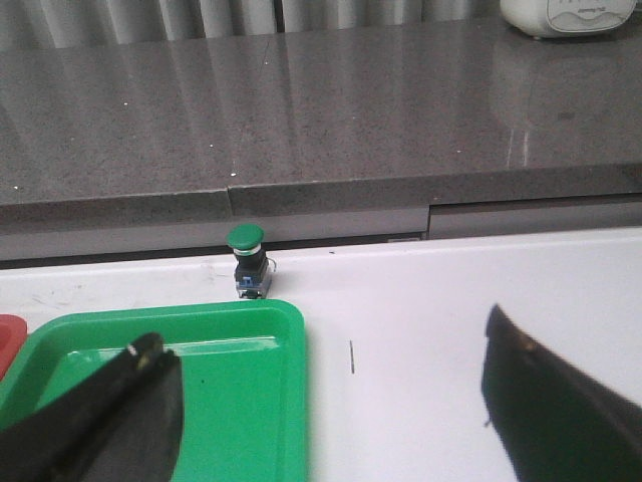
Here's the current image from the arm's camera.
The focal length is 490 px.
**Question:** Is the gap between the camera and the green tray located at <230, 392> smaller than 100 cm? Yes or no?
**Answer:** Yes

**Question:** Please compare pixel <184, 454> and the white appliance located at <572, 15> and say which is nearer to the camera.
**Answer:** pixel <184, 454>

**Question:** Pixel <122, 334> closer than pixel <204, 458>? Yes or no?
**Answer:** No

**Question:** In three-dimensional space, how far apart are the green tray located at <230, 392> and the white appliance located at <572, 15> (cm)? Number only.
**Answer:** 79.1

